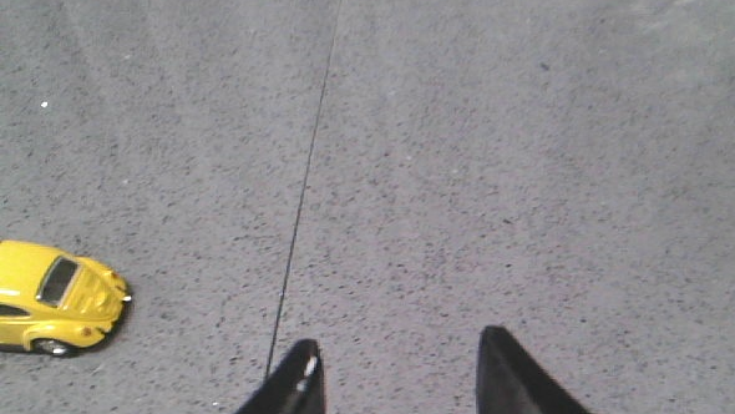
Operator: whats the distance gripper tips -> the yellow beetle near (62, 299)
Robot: The fingertips are 0.228 m from the yellow beetle near (62, 299).
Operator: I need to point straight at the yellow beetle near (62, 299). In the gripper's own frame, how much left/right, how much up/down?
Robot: The alignment correction needed for the yellow beetle near (62, 299) in the end effector's frame is 0.156 m to the left and 0.066 m down.
